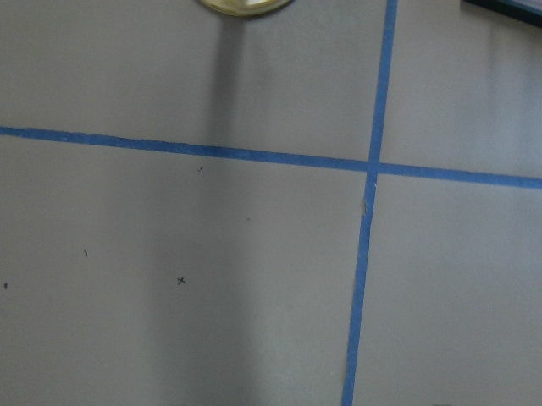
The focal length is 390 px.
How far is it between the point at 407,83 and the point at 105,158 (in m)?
0.29

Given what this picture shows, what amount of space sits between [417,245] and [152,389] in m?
0.28

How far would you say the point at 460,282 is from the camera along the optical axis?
364 millimetres

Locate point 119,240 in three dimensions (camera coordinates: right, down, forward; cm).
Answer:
(-14.3, 3.7, 36.8)

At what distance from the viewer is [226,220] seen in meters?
0.37

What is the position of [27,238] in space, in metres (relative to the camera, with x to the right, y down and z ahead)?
(-0.231, 0.035, 0.369)

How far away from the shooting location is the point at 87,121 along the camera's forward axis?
0.37 metres

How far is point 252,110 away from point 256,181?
66 mm

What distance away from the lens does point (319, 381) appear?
36.7cm

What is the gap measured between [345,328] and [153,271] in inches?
7.40

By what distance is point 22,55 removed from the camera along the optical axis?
1.208ft

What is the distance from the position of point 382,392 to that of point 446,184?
203 millimetres

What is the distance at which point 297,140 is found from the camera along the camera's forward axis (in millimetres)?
365

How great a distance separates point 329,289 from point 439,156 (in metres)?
0.16

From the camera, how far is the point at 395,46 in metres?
0.36

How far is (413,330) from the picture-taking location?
365mm

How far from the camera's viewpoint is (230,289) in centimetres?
36.7

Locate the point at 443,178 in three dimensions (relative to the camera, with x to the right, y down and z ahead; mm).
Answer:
(159, -21, 363)
